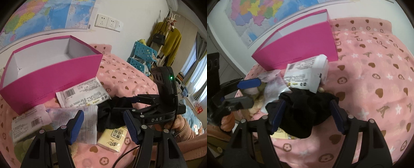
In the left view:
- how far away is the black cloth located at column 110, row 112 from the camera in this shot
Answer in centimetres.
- It's roughly 16.0 centimetres from the lens.
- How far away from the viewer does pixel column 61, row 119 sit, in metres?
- Somewhere near 0.139 metres.
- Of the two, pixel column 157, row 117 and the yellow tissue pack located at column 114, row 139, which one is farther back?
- The yellow tissue pack located at column 114, row 139 sits farther back.
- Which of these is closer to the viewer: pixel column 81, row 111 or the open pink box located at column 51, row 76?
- Going with pixel column 81, row 111.
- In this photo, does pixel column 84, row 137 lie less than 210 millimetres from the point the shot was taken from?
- Yes
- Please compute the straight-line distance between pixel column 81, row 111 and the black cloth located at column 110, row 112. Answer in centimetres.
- ~6.9 centimetres
